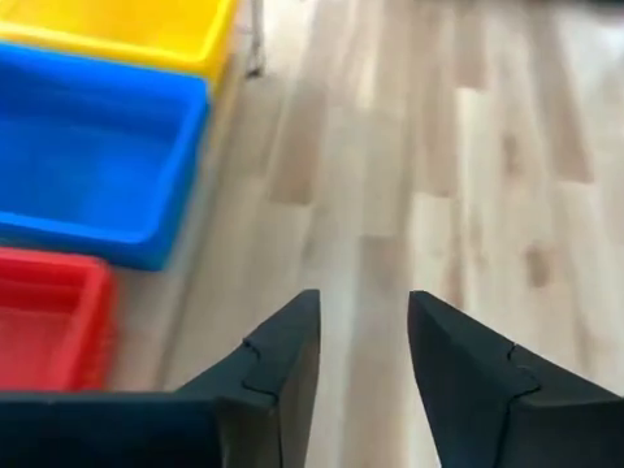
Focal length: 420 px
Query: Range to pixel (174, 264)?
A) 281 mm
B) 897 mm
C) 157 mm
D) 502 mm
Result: A
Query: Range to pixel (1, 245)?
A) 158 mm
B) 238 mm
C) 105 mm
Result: B
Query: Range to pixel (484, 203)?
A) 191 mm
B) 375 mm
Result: B
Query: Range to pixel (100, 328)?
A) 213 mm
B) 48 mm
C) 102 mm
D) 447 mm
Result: A
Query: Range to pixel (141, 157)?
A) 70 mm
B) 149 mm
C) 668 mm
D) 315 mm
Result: D
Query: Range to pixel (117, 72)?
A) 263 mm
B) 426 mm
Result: A
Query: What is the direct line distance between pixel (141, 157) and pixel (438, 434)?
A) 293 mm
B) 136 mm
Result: A
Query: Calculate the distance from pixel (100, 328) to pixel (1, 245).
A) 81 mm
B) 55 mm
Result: A
